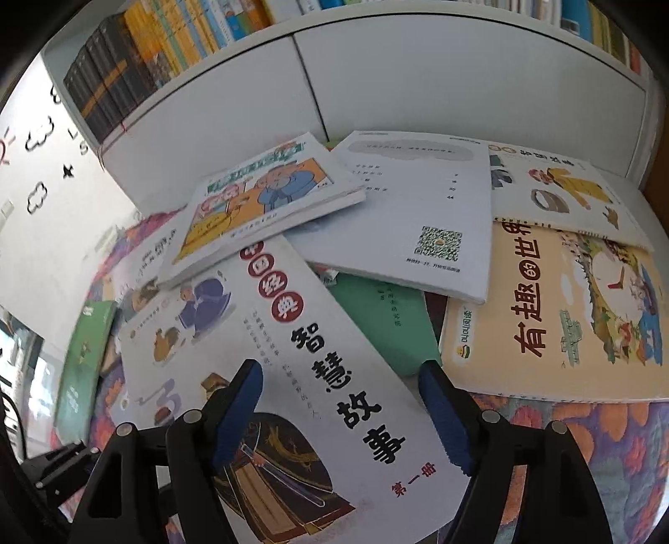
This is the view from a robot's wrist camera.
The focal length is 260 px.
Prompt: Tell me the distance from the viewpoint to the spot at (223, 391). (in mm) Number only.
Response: 85

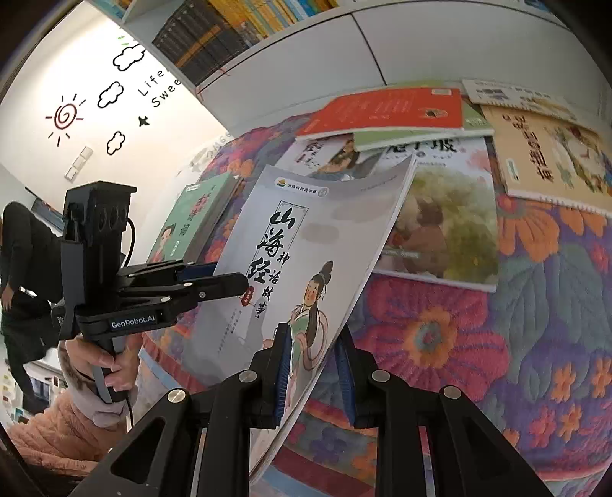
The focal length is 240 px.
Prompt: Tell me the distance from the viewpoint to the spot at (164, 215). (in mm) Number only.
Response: 555

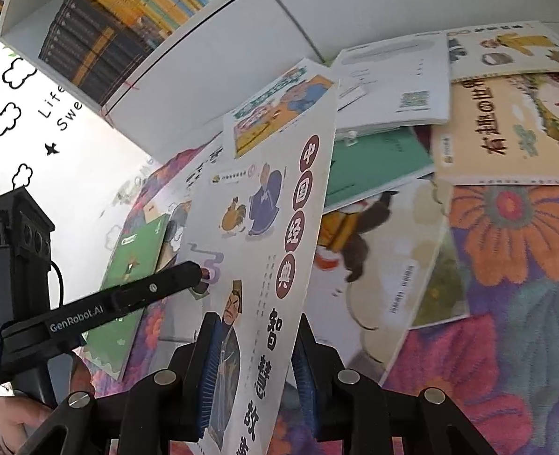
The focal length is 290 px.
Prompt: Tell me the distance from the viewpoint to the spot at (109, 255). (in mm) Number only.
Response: 509

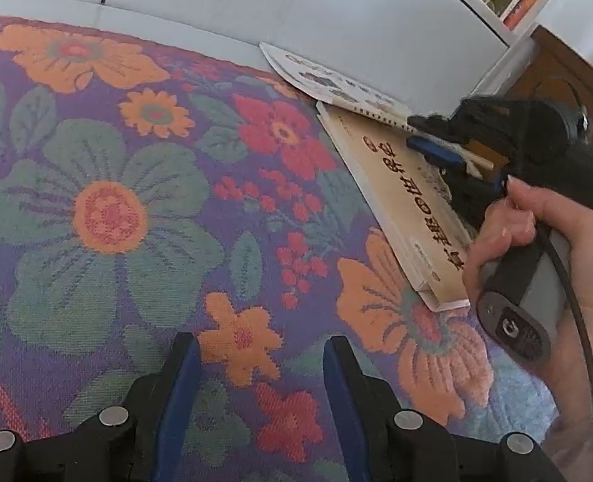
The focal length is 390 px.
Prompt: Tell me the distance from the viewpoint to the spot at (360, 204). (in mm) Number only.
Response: 231

